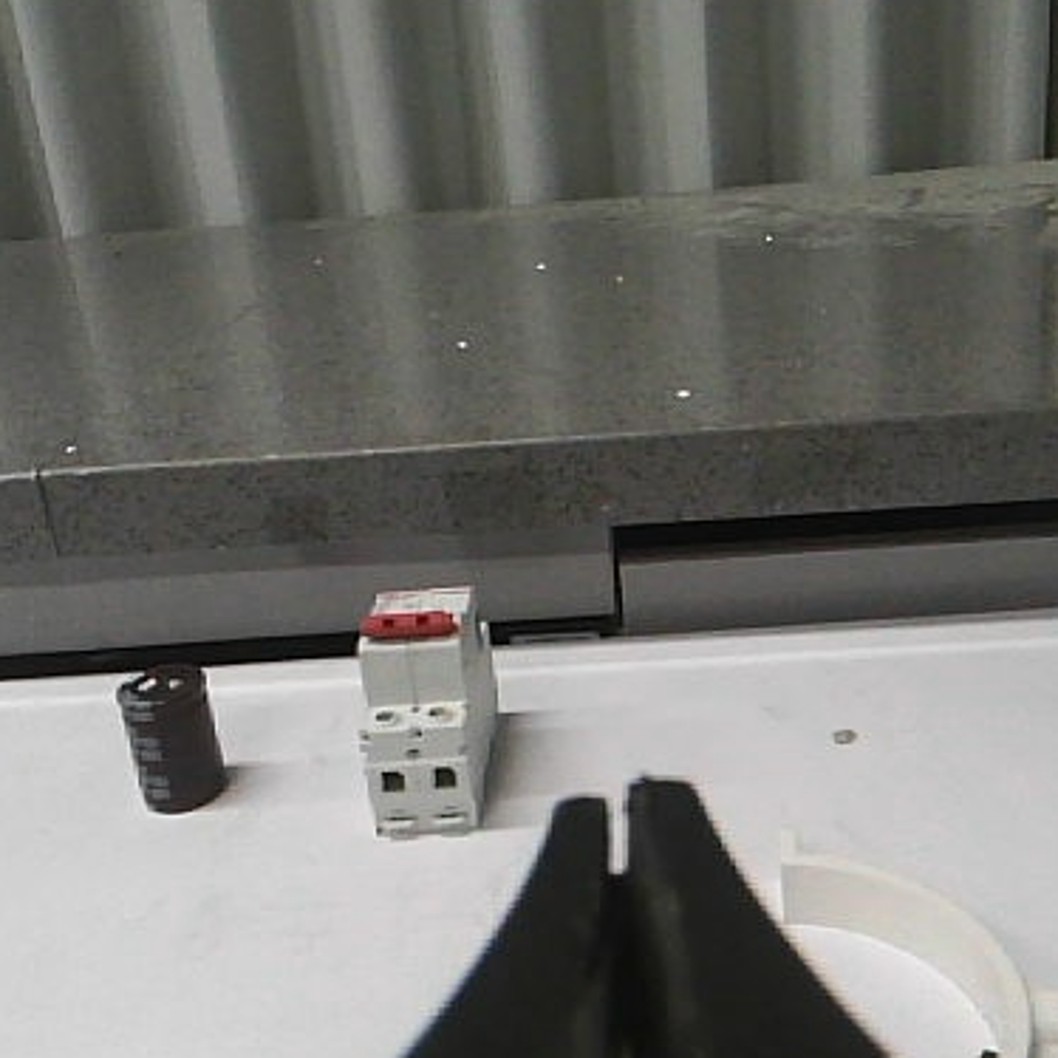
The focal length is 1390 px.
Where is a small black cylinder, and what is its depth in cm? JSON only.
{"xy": [165, 711], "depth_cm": 49.4}
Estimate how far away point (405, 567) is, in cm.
59.5
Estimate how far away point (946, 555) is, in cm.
59.3
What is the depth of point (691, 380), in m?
0.62
